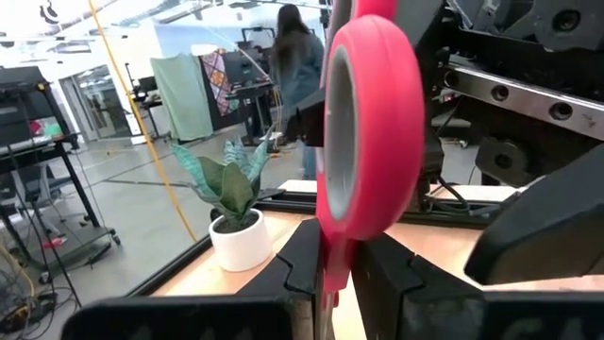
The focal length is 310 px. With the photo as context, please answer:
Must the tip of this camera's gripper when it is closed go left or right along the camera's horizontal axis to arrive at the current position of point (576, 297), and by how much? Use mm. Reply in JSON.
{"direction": "right", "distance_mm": 21}

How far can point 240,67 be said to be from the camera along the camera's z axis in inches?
185.33

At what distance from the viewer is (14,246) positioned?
8.031ft

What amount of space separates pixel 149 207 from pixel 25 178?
115.3cm

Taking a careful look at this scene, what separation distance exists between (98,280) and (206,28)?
4.256 meters

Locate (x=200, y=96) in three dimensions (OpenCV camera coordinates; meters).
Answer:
(-1.550, -1.141, 4.542)

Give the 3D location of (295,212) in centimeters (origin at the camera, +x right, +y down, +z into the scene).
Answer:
(-2.0, 9.1, 72.1)

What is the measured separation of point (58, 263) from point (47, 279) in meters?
0.197

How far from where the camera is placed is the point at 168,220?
3043mm

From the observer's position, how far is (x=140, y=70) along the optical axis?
16.435 feet

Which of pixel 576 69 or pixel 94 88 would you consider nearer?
pixel 576 69

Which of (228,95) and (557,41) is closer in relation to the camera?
(557,41)

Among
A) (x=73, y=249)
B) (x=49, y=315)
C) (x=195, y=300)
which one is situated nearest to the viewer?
(x=195, y=300)

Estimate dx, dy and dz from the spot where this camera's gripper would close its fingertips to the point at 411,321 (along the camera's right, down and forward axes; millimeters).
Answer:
(10, 8, -54)

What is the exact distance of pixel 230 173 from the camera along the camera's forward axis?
44.0 cm

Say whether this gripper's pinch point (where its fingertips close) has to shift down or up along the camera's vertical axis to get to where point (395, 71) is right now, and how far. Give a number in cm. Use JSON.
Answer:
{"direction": "up", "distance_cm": 3.7}

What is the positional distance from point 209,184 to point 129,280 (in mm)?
2143

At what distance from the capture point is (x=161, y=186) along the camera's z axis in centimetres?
417.4

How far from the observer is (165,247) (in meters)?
2.524

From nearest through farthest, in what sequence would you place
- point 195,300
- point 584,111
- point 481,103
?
1. point 195,300
2. point 584,111
3. point 481,103

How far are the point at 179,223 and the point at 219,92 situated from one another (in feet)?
7.960

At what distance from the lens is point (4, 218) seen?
2.354 metres

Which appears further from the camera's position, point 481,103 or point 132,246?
point 132,246

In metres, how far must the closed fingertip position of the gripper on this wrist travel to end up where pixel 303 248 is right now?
0.032

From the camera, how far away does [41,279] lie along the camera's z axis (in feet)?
7.510

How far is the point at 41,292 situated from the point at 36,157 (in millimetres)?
995

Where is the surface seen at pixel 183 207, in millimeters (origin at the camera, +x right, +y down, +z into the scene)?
(-1330, 372, 3351)
